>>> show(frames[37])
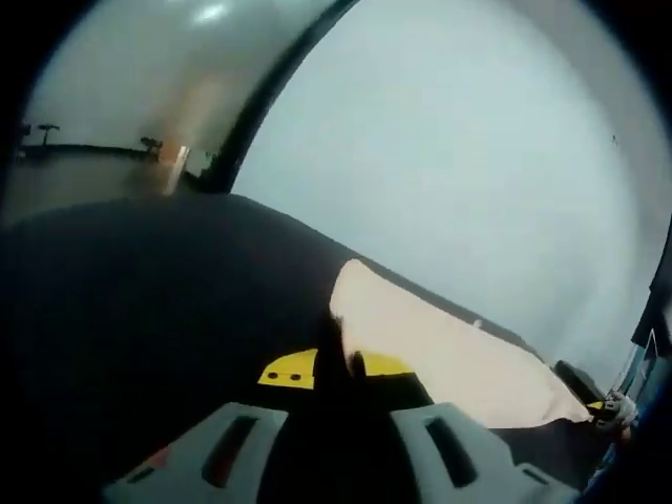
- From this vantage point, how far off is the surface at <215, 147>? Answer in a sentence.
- Looking through the camera, the surface at <215, 147> is about 18.9 in away.
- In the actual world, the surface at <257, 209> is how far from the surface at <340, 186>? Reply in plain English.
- Straight-line distance, the surface at <257, 209> to the surface at <340, 186>: 9.0 in.
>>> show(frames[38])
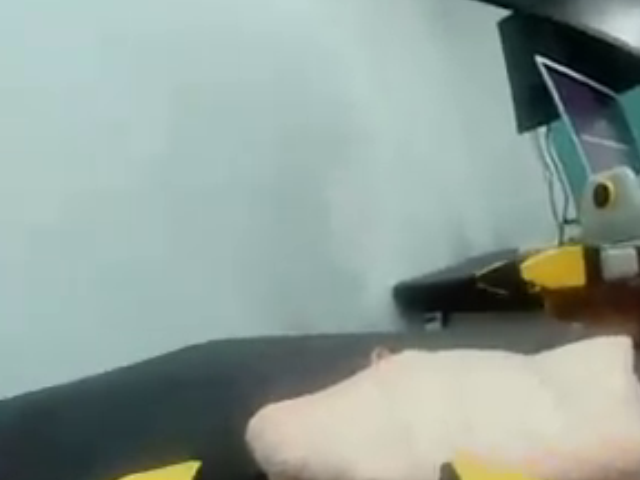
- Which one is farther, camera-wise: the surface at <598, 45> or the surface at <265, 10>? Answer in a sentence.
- Comparing the surface at <598, 45> with the surface at <265, 10>, the object at greater depth is the surface at <265, 10>.
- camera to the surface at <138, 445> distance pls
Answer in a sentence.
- The z-distance from the camera to the surface at <138, 445> is 12.5 in.
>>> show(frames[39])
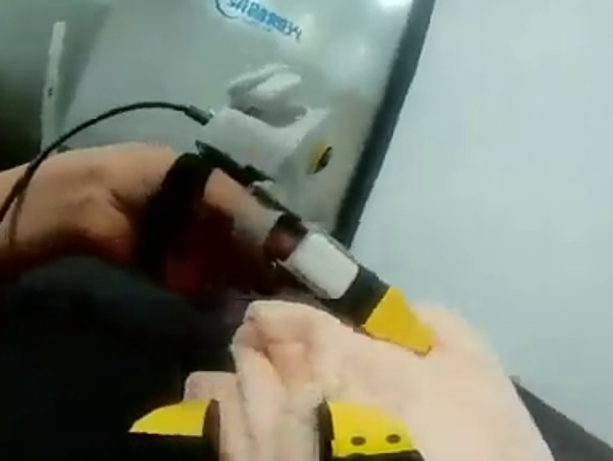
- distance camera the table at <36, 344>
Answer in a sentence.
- The table at <36, 344> sits 6.0 in from the camera.
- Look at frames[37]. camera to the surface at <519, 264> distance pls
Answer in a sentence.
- Along the camera's viewing axis, the surface at <519, 264> is 24.1 in out.
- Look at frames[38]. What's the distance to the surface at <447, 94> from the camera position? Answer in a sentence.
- The picture puts the surface at <447, 94> at a depth of 75.9 in.
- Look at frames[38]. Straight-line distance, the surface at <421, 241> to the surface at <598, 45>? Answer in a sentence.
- The actual distance between the surface at <421, 241> and the surface at <598, 45> is close to 34.9 in.
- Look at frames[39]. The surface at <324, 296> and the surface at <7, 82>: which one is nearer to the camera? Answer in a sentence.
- Checking the surface at <324, 296> against the surface at <7, 82>, the one with less depth is the surface at <324, 296>.
